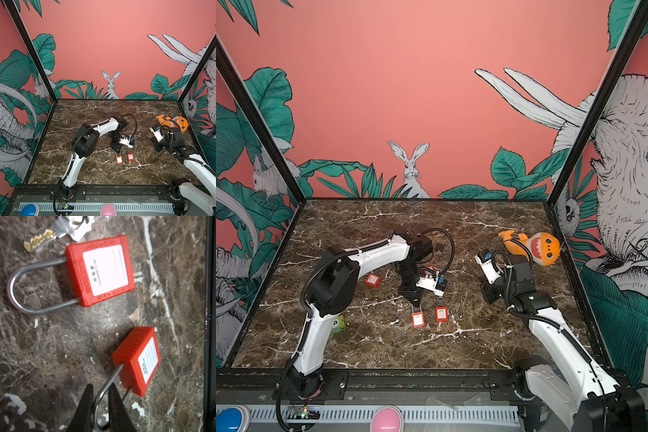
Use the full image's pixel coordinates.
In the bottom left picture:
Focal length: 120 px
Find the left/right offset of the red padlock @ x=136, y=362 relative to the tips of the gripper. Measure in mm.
30 millimetres right.

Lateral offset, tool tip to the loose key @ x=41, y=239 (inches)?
1.5 inches left.

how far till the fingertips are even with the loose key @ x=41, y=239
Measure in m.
0.037 metres.

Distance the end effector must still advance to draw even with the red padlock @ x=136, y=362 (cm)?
1.1 centimetres.

